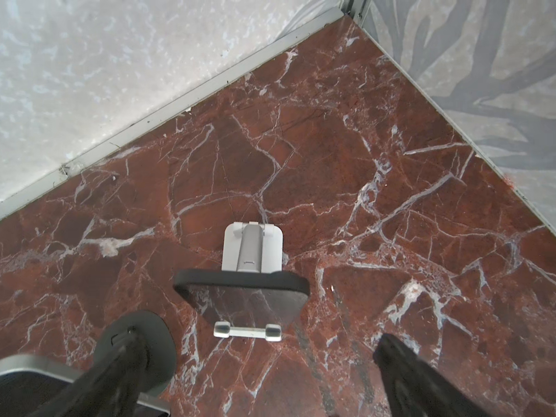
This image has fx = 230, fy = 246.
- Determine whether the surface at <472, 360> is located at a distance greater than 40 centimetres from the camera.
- No.
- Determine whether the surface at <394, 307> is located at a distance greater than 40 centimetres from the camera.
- No.
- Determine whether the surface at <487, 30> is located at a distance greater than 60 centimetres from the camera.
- No.
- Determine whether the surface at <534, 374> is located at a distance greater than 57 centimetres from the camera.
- No.
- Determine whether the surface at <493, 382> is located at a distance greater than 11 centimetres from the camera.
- Yes.
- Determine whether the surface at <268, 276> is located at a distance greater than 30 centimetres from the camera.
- No.
